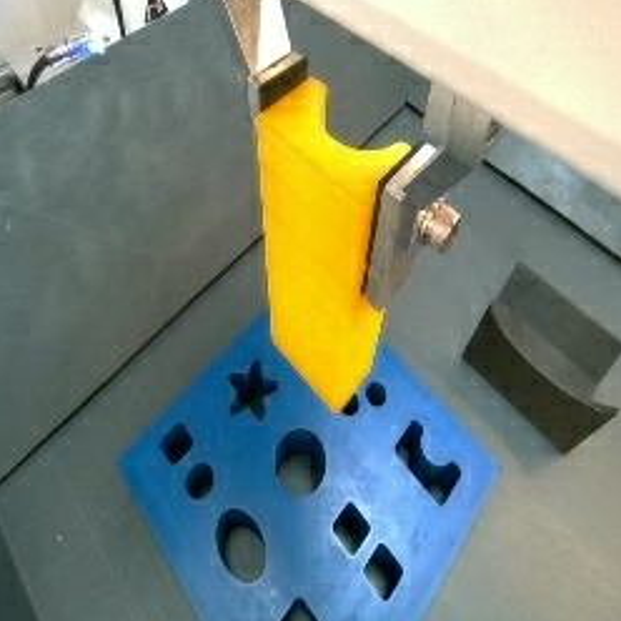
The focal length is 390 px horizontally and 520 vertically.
The straight-line distance between the yellow-orange bar @ (x=316, y=249) and point (x=356, y=108) is eighteen inches.
distance from point (x=539, y=116) to point (x=36, y=386) is roughly seventeen inches
The camera sees point (x=219, y=234) at a depth of eighteen inches.
